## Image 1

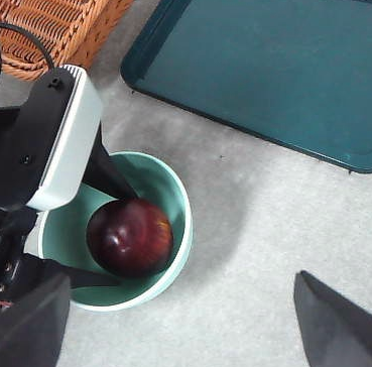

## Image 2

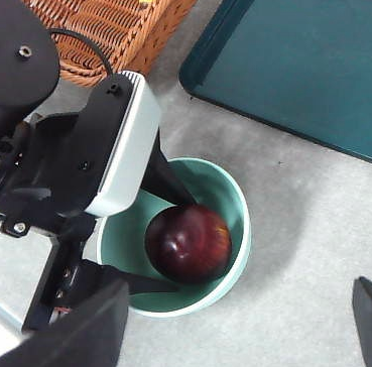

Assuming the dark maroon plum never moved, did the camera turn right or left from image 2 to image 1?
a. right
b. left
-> a. right
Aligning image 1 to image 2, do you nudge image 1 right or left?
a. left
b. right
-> b. right
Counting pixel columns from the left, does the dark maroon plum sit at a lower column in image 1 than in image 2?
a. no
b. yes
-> b. yes
